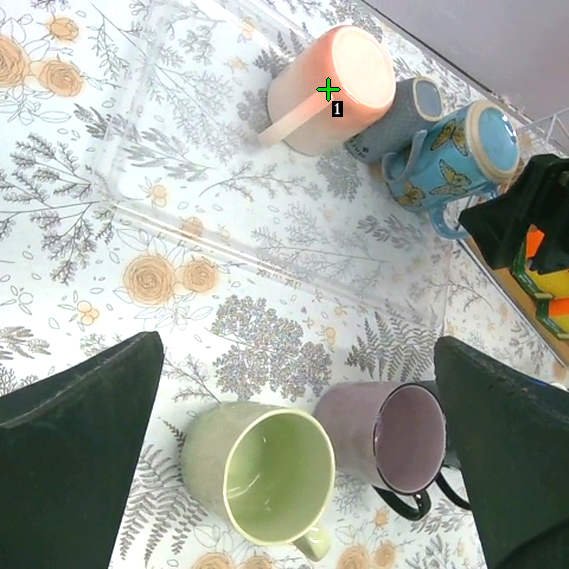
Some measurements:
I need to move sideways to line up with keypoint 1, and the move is 22 mm right.
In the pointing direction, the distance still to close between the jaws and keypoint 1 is 280 mm.
